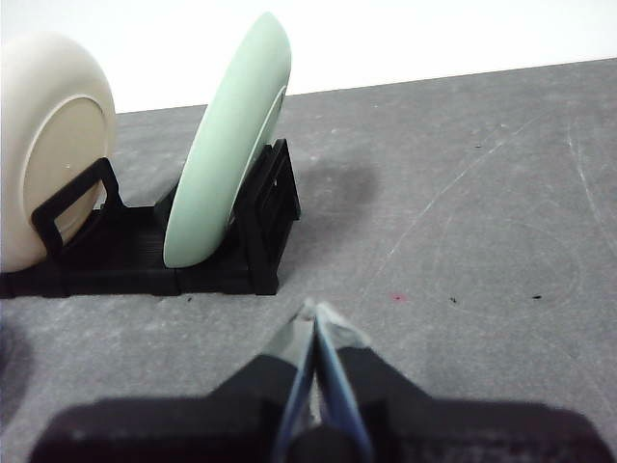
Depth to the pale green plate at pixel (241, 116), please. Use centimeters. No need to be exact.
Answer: 25 cm or so.
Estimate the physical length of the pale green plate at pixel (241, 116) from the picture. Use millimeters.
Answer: around 175 mm
